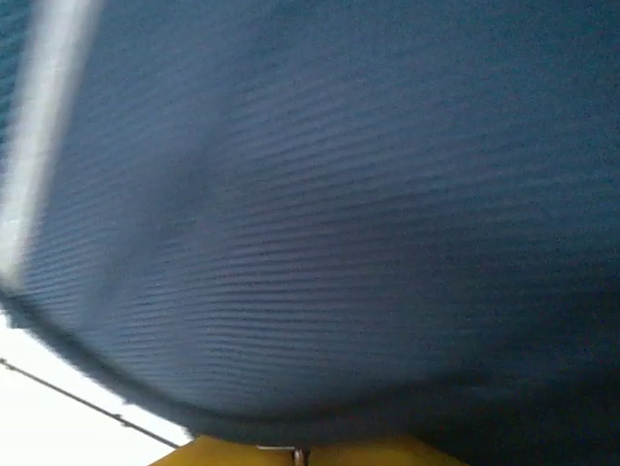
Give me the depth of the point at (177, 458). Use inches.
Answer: 2.7 in
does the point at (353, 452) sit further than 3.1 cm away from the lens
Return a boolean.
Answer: True
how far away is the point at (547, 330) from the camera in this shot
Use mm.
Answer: 71 mm
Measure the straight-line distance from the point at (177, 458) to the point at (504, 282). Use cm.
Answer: 5.5 cm
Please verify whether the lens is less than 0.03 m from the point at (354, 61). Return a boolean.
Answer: False
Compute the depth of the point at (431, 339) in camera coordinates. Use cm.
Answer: 7.4 cm
